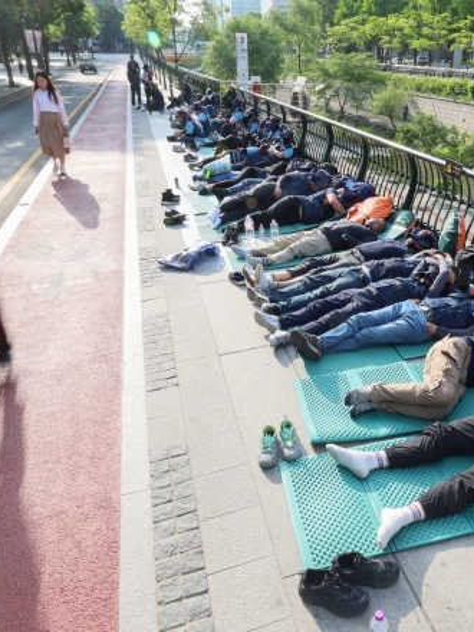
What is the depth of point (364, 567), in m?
2.645
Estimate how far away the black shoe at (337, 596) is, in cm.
254.5
